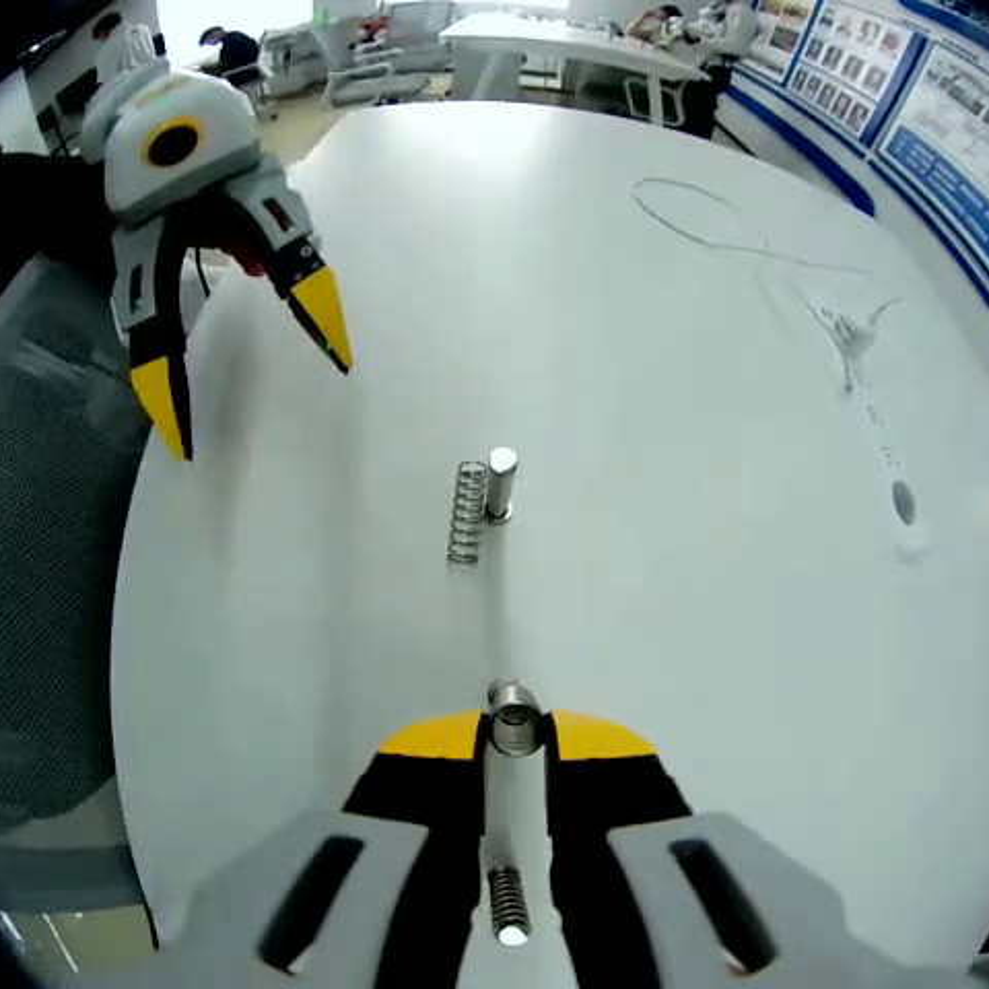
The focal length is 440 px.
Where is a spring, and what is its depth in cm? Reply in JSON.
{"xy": [472, 472], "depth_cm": 22.7}
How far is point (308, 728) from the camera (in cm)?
17.7
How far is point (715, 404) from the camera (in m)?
0.269
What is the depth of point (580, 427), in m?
0.250
